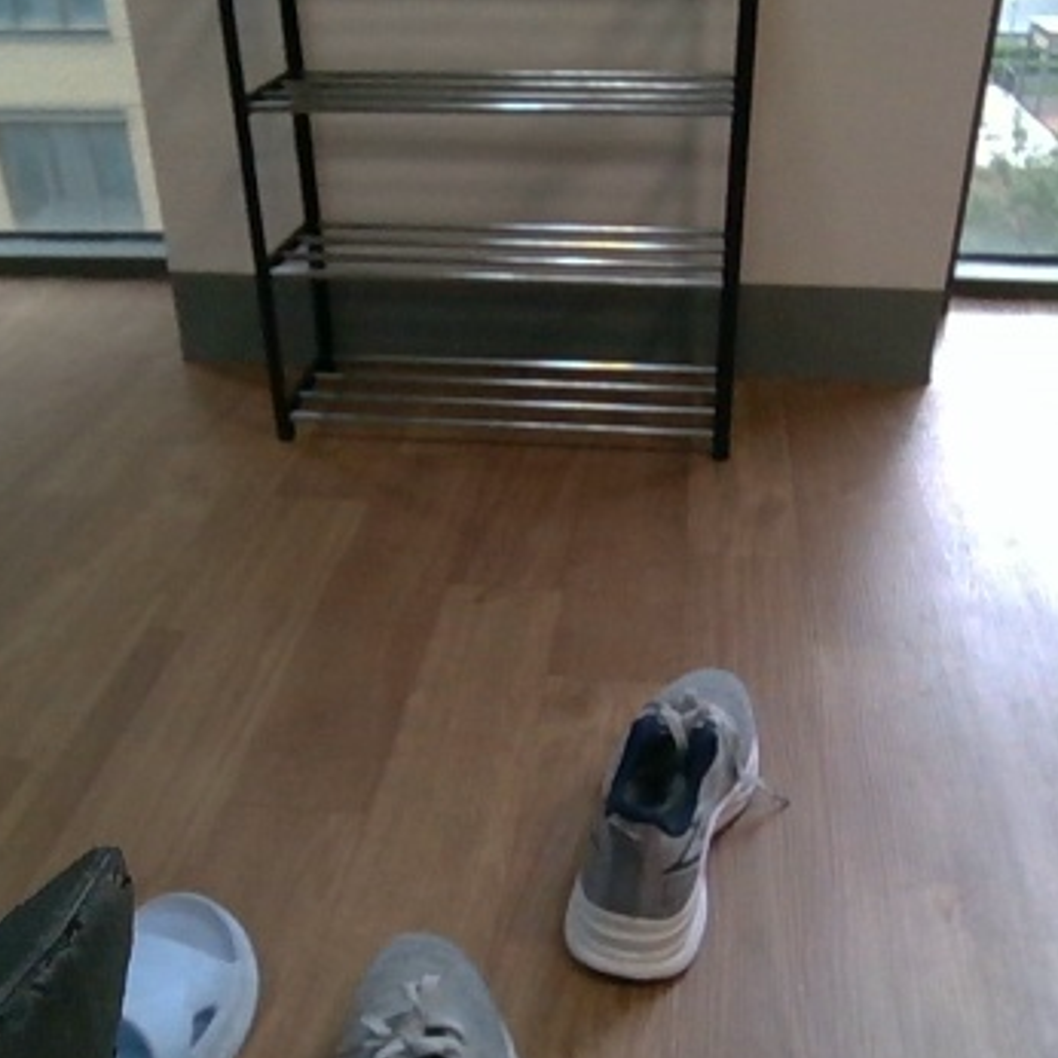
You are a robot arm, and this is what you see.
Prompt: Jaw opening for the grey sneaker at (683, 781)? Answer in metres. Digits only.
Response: 0.067

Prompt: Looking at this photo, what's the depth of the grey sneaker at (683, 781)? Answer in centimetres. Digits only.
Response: 72.2

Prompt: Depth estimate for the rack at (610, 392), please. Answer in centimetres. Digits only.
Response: 148.7

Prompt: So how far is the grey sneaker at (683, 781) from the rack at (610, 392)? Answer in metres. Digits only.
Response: 0.851

